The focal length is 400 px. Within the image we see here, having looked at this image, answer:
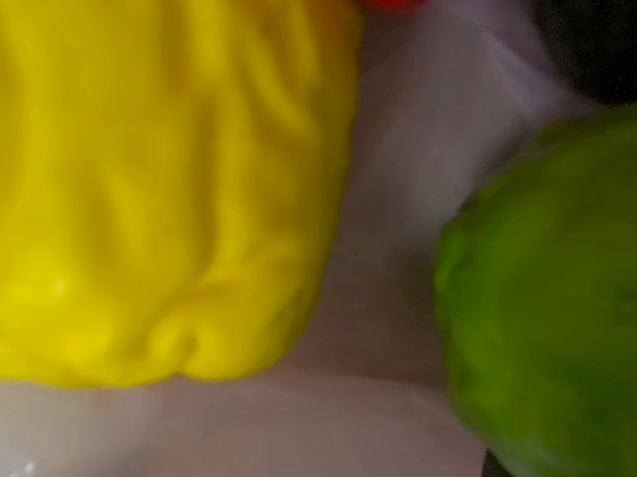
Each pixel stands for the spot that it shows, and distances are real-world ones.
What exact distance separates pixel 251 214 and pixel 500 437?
57 millimetres

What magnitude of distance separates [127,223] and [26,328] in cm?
2.0

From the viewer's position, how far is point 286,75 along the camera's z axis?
2.18 inches

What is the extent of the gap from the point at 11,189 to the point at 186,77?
2.6 cm

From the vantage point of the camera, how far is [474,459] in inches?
4.69

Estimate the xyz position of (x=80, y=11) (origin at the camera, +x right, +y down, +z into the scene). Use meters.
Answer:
(-0.029, -0.026, 0.047)

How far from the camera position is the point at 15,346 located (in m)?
0.056

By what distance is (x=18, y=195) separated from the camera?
49 millimetres

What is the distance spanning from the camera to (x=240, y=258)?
0.058 meters

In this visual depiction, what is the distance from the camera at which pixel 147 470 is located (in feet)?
0.366

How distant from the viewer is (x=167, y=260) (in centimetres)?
5.4

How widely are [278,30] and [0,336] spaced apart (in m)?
0.055

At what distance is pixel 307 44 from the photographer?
56mm

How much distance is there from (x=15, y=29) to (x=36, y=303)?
0.032m

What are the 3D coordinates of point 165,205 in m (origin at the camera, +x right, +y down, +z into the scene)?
(-0.020, -0.004, 0.053)

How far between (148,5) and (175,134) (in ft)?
0.050

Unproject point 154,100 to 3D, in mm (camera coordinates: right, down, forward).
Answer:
(-21, -16, 50)

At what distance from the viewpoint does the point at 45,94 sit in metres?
0.048
